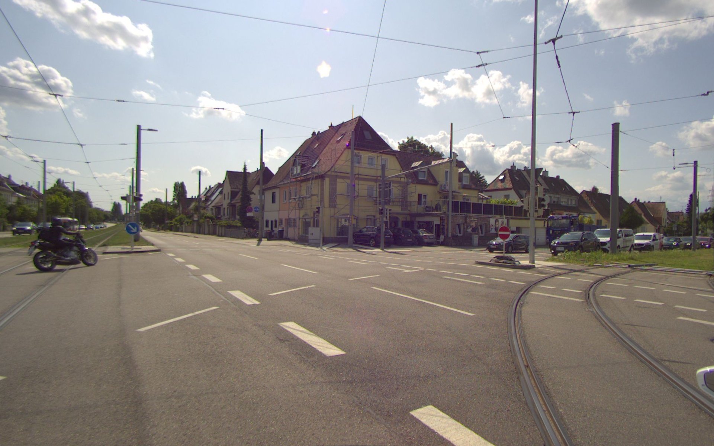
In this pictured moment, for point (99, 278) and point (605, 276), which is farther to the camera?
point (605, 276)

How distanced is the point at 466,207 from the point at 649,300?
1165 inches

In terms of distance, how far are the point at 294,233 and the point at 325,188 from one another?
800 centimetres

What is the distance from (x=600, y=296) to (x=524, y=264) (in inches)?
271

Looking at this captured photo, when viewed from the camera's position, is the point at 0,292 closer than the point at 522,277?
Yes

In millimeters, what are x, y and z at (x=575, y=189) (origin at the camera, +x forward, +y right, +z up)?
(68393, 40196, 6504)

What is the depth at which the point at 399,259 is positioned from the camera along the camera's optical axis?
1520cm

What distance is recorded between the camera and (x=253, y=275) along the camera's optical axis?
9.22m

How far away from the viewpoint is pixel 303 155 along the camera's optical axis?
42158mm

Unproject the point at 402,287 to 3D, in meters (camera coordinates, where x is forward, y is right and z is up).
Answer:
(8.24, 0.96, -1.33)

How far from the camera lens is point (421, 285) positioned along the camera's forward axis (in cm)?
875

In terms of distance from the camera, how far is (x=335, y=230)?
37403mm

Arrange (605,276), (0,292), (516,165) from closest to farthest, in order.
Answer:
(0,292) → (605,276) → (516,165)

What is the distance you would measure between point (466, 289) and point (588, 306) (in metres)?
2.37

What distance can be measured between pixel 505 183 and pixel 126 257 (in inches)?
2068

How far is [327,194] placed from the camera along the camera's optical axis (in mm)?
34450

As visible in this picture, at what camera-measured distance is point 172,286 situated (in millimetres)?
7468

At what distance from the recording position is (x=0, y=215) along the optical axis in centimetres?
6765

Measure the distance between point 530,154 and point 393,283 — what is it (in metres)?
12.6

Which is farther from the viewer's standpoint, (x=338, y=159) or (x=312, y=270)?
(x=338, y=159)

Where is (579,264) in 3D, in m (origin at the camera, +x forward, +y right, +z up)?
(16.04, 9.64, -1.65)

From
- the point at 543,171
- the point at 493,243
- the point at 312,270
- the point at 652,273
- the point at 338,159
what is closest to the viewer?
the point at 312,270

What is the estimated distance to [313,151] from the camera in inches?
1627
